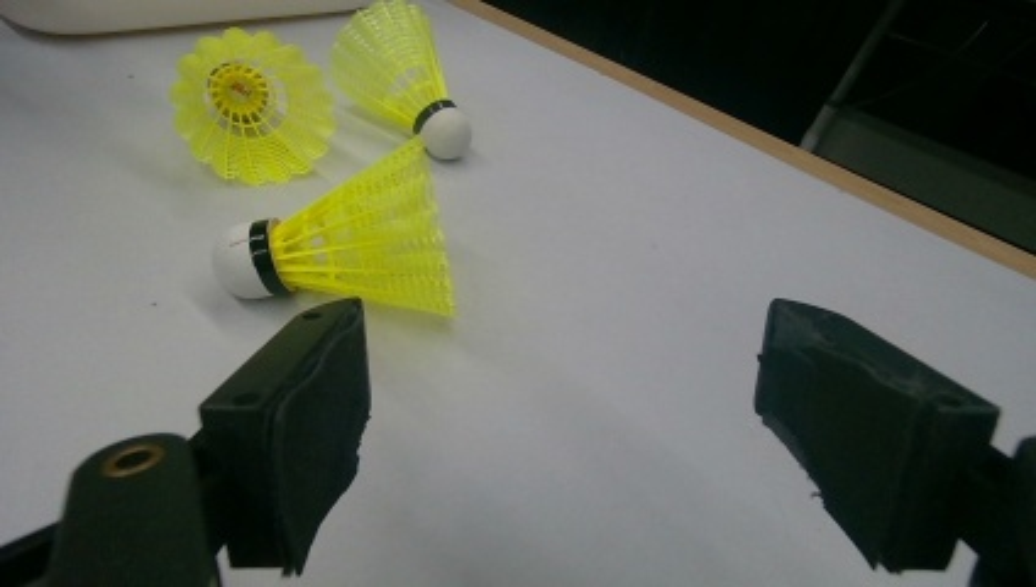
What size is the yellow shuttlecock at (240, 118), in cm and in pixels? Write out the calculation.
Actual size: about 6.4 cm
Edge pixels: (199, 160), (303, 57)
Size in pixels = sqrt((303 - 199)^2 + (160 - 57)^2) = 146 px
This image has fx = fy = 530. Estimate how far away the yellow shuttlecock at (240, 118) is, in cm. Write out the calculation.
Depth = focal length * actual size / size in pixels = 530 * 6.4 / 146 = 23.2 cm
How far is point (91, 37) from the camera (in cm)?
30.8
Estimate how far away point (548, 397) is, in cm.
18.4
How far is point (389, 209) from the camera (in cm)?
16.6
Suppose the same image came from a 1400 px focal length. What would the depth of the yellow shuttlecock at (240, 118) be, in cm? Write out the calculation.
Depth = focal length * actual size / size in pixels = 1400 * 6.4 / 146 = 61.4 cm
